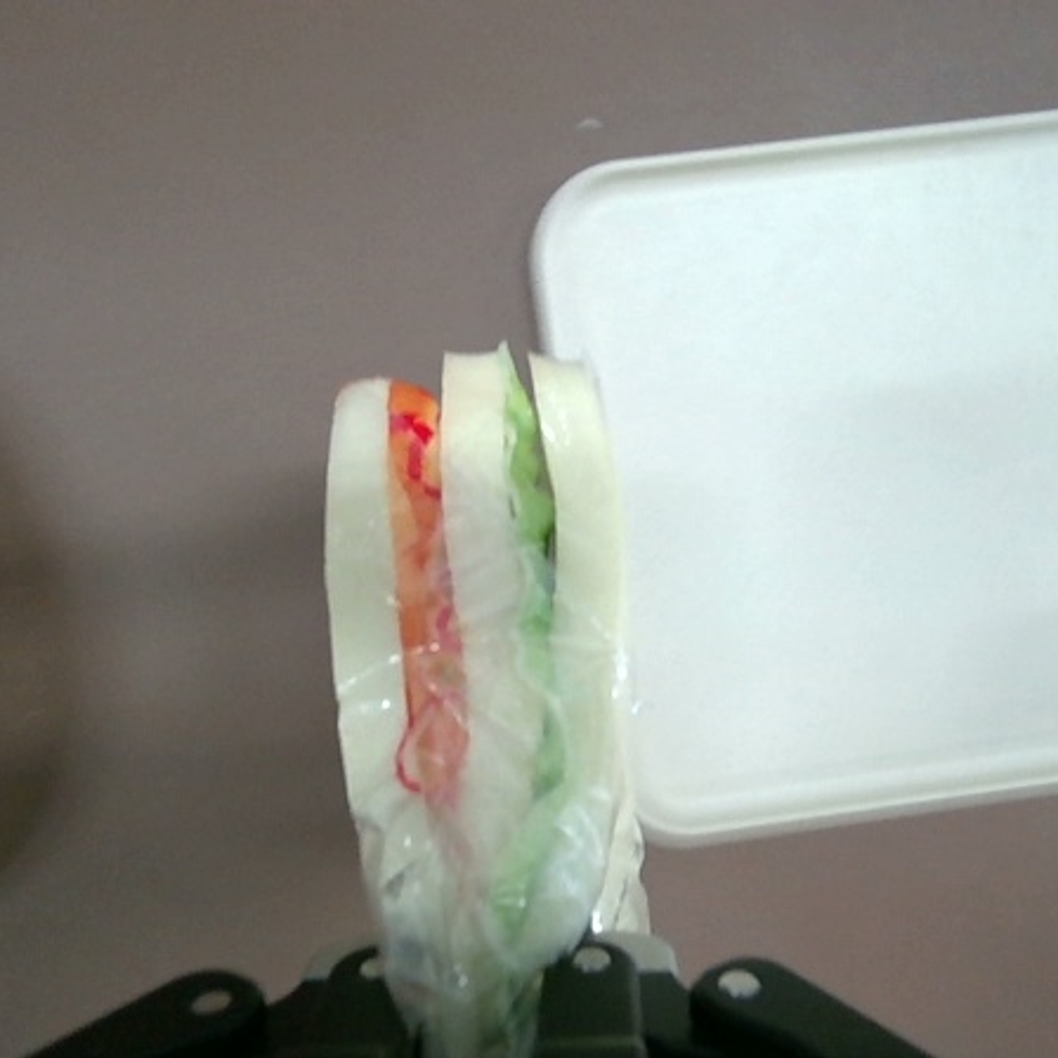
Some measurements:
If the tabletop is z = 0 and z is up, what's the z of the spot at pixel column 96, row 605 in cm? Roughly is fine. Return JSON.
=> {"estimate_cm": 0}
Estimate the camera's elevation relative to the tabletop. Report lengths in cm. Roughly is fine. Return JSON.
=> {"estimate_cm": 36}
